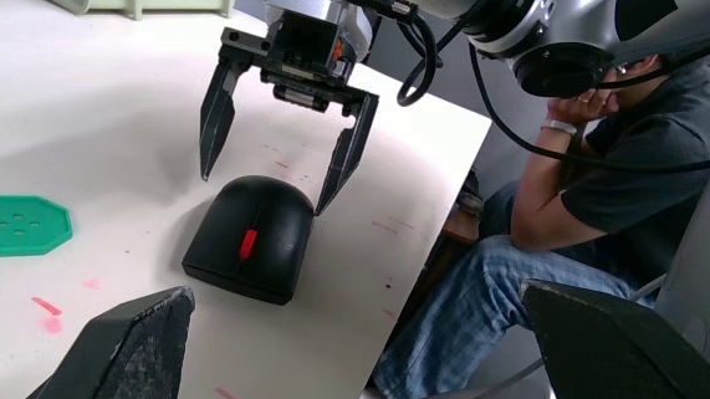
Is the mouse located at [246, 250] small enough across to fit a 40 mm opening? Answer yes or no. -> no
